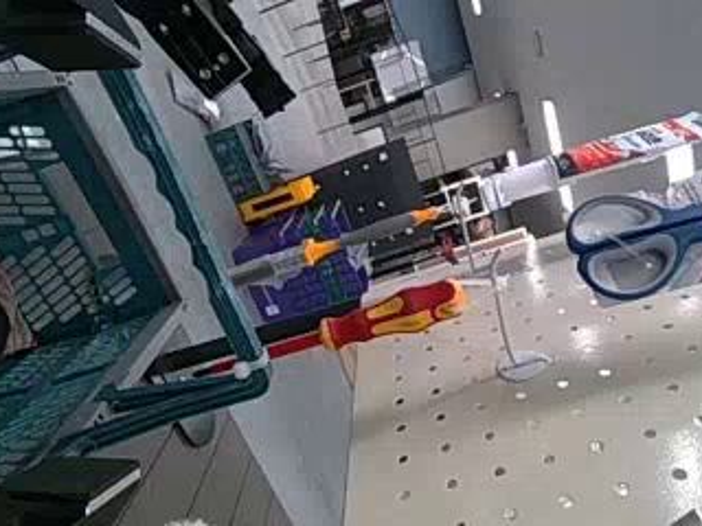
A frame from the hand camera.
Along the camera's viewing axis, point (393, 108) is 5.55 m out.
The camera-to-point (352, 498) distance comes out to 0.29 m.
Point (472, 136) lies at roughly 4.95 m from the camera.
